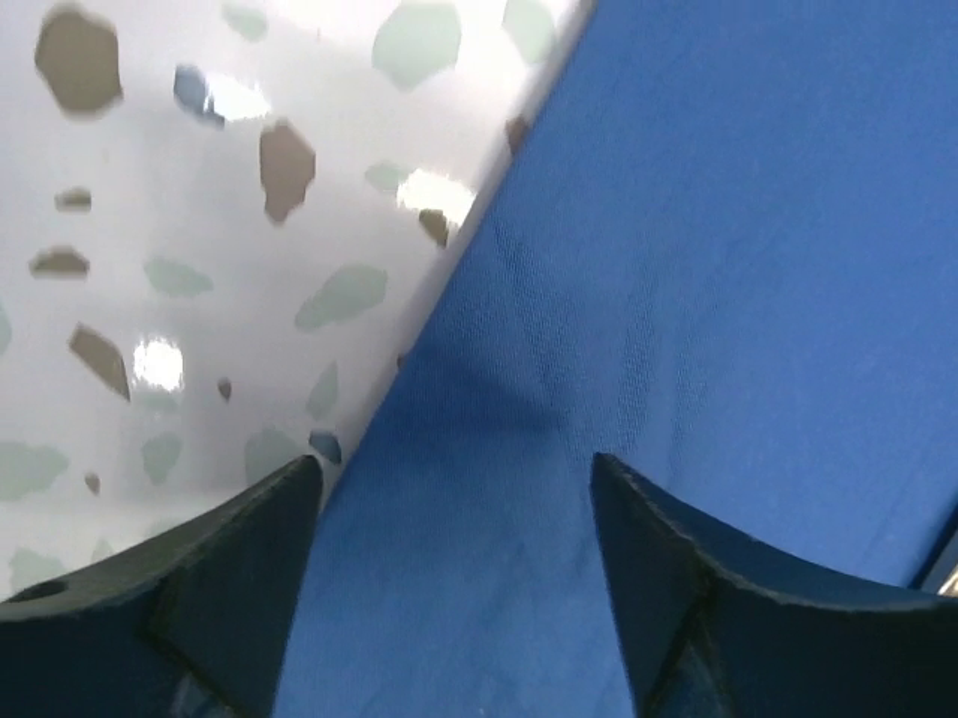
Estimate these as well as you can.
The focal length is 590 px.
Operator: Relative to the hand, does the blue cloth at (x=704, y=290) fall on the left or right?
Robot: right
Operator: Along the tool's pointing axis, how far past the tip is the blue cloth? Report lengths in m.
Robot: 0.045 m
